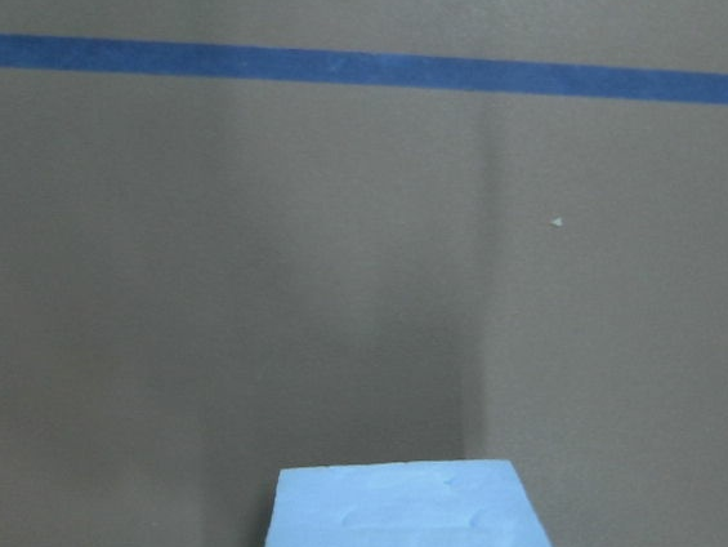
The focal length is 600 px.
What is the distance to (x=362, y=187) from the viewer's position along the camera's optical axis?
18.4 centimetres

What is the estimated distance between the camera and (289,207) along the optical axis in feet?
0.599

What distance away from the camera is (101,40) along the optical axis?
0.179m

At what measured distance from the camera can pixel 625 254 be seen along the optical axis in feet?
0.623

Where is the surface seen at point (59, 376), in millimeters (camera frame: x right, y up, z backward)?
(-91, -31, -178)

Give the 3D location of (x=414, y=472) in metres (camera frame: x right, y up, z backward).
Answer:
(0.013, -0.051, -0.153)

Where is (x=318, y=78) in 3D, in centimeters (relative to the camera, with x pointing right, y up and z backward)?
(-1.4, 6.0, -18.3)

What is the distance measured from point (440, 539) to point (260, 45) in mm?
145

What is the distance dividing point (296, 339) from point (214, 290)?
29mm

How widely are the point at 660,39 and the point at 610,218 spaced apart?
0.195ft

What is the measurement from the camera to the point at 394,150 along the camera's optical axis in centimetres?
18.5

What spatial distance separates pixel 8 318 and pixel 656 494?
0.680 ft

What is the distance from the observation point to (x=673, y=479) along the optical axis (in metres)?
0.191

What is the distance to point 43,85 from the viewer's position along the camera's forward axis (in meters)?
0.178

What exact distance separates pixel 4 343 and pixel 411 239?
126 mm

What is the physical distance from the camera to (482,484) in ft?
0.483

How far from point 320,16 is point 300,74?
1.9cm

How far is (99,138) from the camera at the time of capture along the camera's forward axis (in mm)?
179
